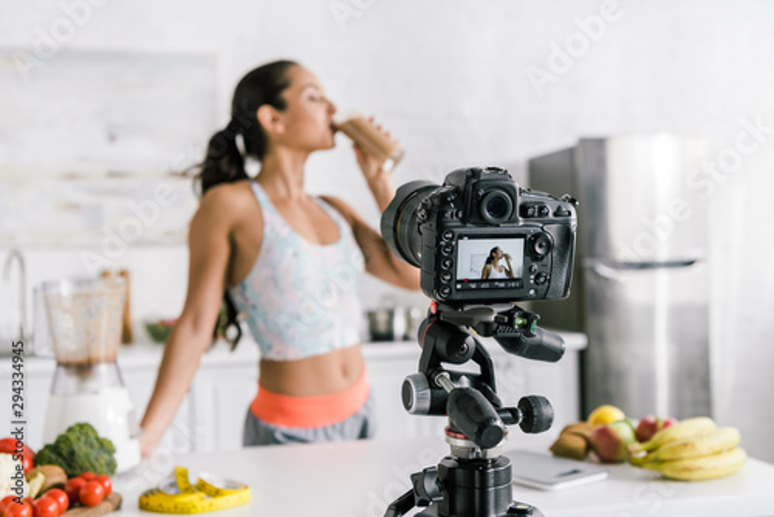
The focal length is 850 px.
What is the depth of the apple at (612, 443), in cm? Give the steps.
Edges: (589, 441), (635, 441)
Actual size ≈ 7.9 cm
Size in pixels = 635 - 589 = 46 px
Depth = focal length × actual size / size in pixels = 850 × 7.9 / 46 = 146.0 cm
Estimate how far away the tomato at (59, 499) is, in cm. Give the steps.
Edges: (49, 489), (66, 510)
Actual size ≈ 3.8 cm
Size in pixels = √((66 - 49)² + (510 - 489)²) = 27 px
Depth = focal length × actual size / size in pixels = 850 × 3.8 / 27 = 119.6 cm
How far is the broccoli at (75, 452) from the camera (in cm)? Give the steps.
Edges: (35, 455), (115, 451)
Actual size ≈ 12.6 cm
Size in pixels = √((115 - 35)² + (455 - 451)²) = 80 px
Depth = focal length × actual size / size in pixels = 850 × 12.6 / 80 = 133.9 cm
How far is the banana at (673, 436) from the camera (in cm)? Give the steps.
Edges: (629, 449), (713, 420)
Actual size ≈ 14.9 cm
Size in pixels = √((713 - 629)² + (449 - 420)²) = 89 px
Depth = focal length × actual size / size in pixels = 850 × 14.9 / 89 = 142.3 cm
